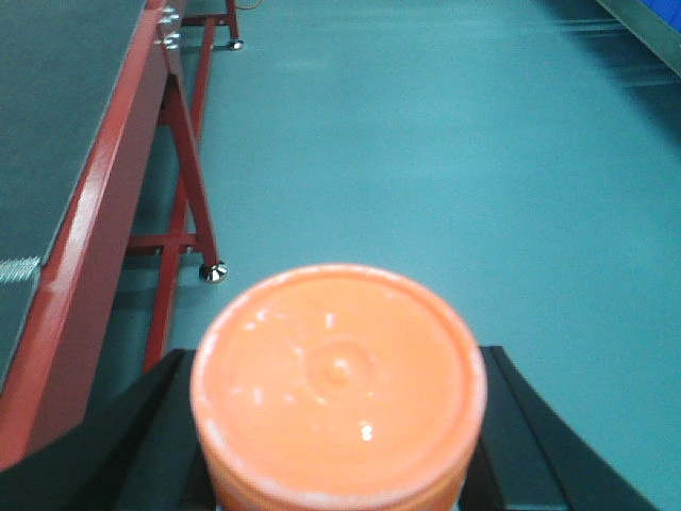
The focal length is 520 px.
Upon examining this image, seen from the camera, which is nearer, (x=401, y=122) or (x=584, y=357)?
(x=584, y=357)

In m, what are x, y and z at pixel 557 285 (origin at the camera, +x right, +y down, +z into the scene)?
(0.645, 0.158, 1.490)

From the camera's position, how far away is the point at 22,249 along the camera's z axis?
557 millimetres

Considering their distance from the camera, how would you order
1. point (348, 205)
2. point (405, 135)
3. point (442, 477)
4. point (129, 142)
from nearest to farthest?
point (442, 477) → point (129, 142) → point (348, 205) → point (405, 135)

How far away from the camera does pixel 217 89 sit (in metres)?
2.173

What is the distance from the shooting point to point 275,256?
1.566 metres

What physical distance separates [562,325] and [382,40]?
1.574 m

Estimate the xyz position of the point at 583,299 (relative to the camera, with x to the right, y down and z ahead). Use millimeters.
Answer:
(704, 192, 1458)

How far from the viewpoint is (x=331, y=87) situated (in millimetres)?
2178

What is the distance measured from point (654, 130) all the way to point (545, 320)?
1.038 m

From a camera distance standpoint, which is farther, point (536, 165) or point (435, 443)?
point (536, 165)

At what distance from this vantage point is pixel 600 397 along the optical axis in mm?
1267

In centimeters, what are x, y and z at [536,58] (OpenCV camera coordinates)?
(91.4, -75.1, 232.0)

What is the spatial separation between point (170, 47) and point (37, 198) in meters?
0.454

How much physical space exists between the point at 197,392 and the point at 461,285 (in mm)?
1459

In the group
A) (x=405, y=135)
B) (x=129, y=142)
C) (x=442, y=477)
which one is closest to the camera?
(x=442, y=477)

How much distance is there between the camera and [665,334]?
138.2cm

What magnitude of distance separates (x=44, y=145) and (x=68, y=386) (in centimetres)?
30.5

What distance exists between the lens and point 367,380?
96 millimetres

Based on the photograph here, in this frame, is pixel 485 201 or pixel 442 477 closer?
pixel 442 477

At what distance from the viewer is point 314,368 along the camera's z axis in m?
0.098

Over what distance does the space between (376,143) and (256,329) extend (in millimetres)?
1865

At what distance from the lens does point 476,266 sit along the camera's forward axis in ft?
5.039
